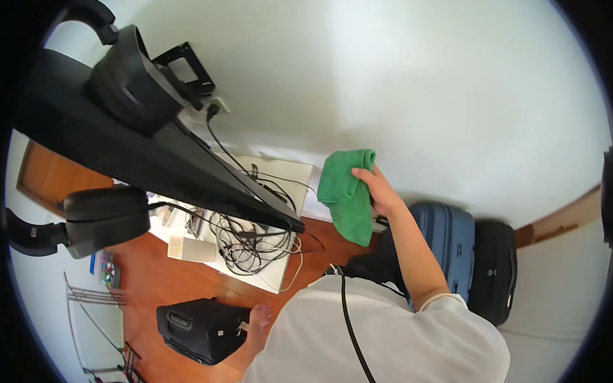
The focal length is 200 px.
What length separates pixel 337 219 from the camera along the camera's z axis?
469mm

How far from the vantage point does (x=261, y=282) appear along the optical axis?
23.95 inches

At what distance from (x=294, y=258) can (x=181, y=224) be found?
515 mm

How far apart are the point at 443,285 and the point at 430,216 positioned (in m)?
0.373

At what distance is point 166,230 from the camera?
2.436 ft

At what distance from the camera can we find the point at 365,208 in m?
0.412

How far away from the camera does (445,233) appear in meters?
0.593

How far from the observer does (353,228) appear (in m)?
0.454

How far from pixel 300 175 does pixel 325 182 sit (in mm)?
273

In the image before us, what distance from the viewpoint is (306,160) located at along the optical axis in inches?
28.52

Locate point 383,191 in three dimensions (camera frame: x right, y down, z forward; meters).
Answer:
(0.149, 0.000, 0.370)

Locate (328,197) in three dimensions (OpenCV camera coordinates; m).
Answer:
(0.051, 0.015, 0.466)

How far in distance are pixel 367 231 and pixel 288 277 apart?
1.168ft

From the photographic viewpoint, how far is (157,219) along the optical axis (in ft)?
2.421

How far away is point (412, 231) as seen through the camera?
0.352 m

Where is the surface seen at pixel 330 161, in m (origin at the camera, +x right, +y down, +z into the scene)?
(0.057, -0.069, 0.460)
